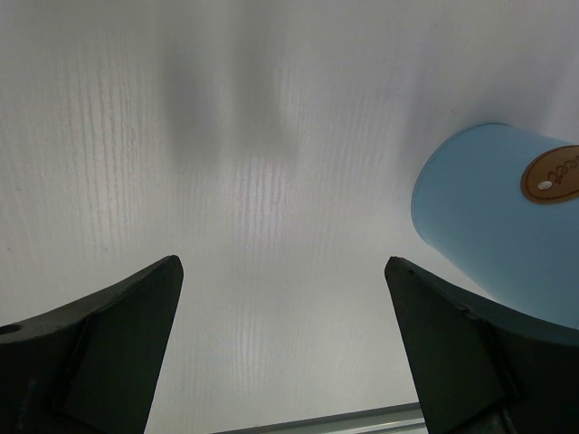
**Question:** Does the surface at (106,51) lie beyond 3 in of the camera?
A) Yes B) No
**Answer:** A

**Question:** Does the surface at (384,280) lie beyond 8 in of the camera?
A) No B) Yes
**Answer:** B

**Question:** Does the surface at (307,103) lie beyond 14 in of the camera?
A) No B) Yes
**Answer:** A

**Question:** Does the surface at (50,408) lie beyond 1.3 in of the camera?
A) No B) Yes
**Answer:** B

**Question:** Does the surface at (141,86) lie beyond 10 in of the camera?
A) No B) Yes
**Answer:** A

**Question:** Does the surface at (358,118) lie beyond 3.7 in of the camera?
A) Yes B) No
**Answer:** A

